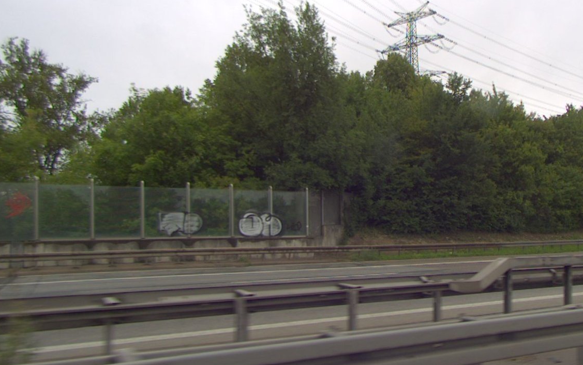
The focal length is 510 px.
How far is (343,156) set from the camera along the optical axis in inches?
1191

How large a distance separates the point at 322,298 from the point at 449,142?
2909cm

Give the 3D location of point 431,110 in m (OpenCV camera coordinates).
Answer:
(9.68, -4.83, 34.66)

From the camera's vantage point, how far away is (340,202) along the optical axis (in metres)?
31.9

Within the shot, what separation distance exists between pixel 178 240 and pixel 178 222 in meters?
0.80

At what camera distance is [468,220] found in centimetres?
3589

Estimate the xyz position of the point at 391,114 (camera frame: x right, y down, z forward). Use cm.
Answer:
(679, -442, 3432)

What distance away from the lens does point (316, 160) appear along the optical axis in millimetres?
29401

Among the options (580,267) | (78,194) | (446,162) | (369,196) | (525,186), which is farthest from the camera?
(525,186)

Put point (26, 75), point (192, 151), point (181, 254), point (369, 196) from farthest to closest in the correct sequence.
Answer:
1. point (26, 75)
2. point (369, 196)
3. point (192, 151)
4. point (181, 254)

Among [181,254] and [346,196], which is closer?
[181,254]

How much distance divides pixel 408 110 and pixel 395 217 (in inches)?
333

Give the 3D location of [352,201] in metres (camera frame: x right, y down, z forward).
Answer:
(3.88, 1.14, 31.86)

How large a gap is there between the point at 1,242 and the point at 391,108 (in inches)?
1010

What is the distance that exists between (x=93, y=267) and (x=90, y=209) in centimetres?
707

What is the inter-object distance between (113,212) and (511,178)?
1112 inches

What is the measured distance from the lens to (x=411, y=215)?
33.2 metres

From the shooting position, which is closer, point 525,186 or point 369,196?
point 369,196

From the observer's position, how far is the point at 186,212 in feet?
81.0

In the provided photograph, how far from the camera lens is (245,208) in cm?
2585

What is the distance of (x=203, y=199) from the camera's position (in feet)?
90.2

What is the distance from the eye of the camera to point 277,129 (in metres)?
29.0

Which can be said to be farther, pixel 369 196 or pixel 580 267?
pixel 369 196
